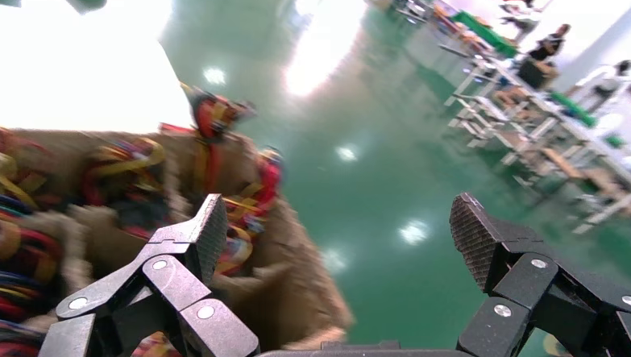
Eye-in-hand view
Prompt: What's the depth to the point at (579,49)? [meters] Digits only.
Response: 5.08

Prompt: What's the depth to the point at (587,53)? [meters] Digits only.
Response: 5.06

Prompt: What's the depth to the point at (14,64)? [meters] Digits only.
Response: 0.68

